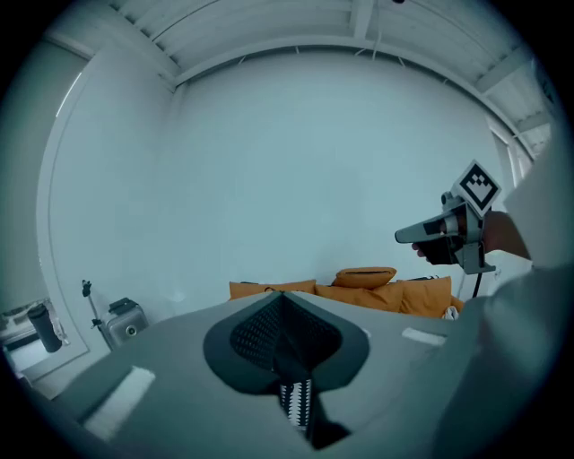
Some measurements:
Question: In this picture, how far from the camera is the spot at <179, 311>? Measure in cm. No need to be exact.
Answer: ~110 cm

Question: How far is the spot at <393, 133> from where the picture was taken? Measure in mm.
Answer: ~729 mm

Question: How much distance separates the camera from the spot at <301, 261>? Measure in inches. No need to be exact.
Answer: ~35 in

